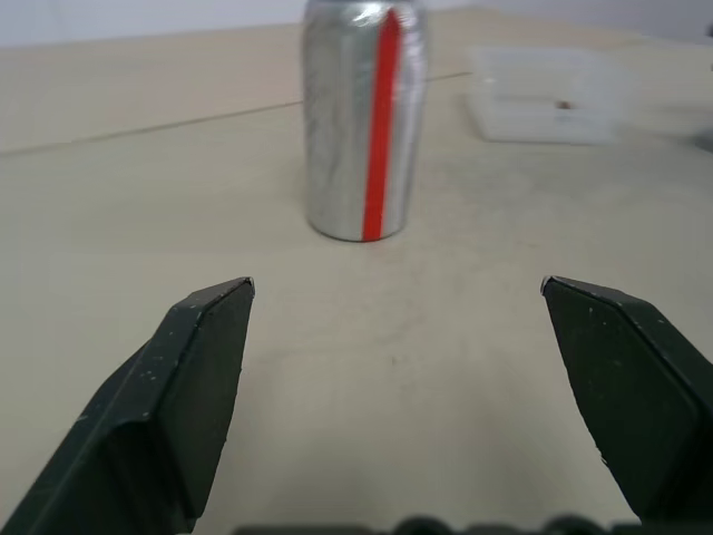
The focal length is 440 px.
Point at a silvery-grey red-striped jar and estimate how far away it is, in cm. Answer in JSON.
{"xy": [362, 47], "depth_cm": 16.8}
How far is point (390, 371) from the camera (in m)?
0.156
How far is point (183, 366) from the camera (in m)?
0.065
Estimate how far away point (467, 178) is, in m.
0.278
